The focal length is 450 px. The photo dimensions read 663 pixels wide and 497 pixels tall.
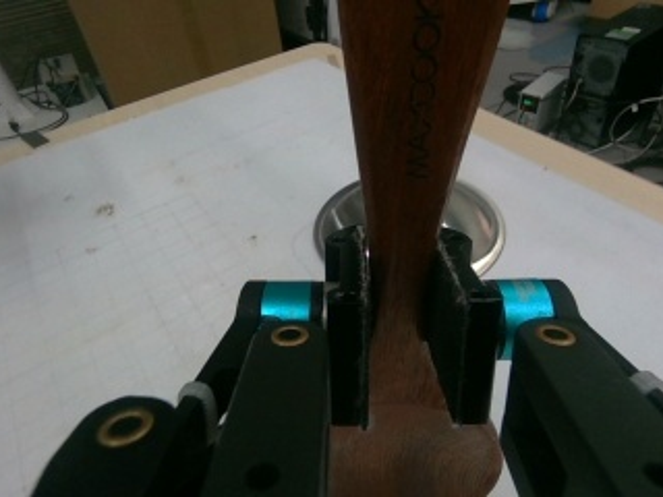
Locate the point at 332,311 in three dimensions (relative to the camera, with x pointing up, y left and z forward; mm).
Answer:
(-11, 0, 76)

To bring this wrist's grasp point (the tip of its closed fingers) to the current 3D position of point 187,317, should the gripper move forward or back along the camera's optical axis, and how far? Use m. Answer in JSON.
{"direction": "forward", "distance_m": 0.198}

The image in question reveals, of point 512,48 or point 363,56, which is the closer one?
point 363,56

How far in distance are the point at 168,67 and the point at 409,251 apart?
203.4 cm

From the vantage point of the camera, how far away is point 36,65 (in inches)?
89.50

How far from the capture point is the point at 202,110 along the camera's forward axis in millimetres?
562

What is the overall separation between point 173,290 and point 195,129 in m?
0.260

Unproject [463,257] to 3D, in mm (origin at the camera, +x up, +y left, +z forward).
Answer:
(-2, -26, 88)

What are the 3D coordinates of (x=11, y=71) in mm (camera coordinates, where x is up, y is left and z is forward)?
(888, 1601, 2294)

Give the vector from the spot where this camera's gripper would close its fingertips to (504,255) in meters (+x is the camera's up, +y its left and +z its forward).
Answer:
(0.003, -0.111, 0.205)

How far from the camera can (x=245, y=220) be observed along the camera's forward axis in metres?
0.385

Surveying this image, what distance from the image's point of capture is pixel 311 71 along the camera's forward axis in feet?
2.019

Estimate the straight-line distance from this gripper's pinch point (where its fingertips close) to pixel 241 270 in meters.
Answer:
0.241

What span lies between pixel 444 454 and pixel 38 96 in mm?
2619

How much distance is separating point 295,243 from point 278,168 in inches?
4.56

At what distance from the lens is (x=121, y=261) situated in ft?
1.195

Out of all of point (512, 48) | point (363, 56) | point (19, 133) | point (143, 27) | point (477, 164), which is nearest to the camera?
point (363, 56)

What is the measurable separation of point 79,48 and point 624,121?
255.2 cm

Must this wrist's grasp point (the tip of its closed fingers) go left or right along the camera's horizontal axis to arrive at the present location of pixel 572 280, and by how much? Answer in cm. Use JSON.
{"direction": "right", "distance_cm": 14.7}

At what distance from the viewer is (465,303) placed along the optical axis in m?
0.074

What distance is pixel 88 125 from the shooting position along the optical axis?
0.607m

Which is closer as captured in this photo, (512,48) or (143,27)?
(143,27)

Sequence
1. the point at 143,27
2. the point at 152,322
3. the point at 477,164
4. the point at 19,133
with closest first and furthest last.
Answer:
the point at 152,322 < the point at 477,164 < the point at 143,27 < the point at 19,133

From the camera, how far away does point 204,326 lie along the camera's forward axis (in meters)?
0.303

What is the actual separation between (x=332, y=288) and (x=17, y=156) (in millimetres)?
629

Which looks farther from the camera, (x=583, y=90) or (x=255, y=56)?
(x=255, y=56)

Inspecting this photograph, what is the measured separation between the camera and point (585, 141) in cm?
152.1
